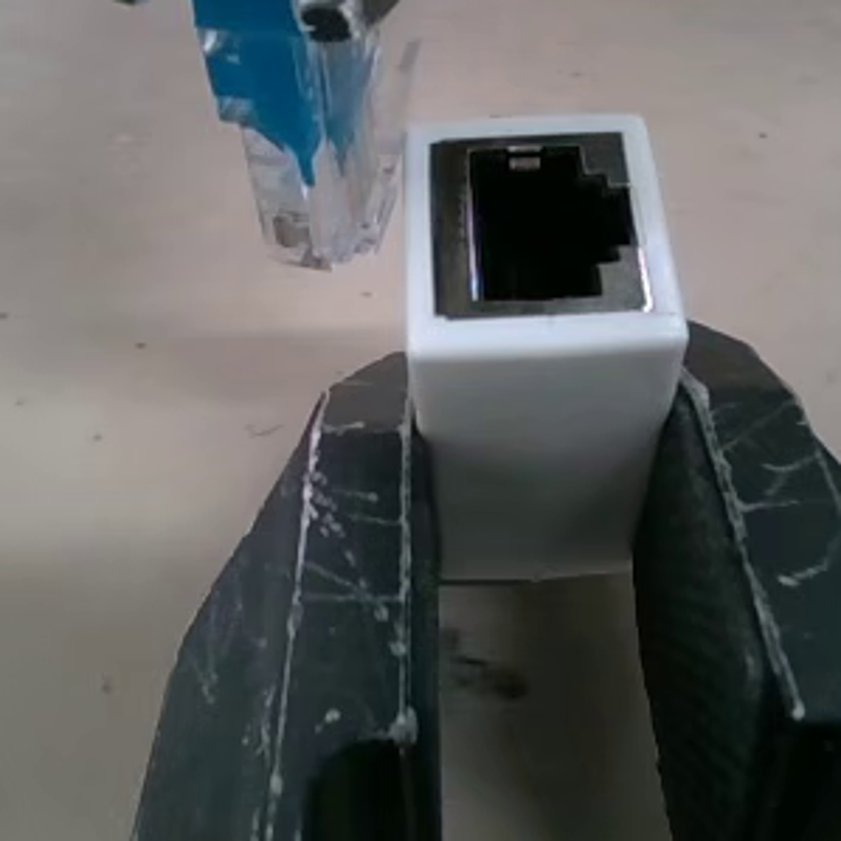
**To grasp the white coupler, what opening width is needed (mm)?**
About 18 millimetres.

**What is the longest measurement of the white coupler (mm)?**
I'd put the white coupler at 36 millimetres.

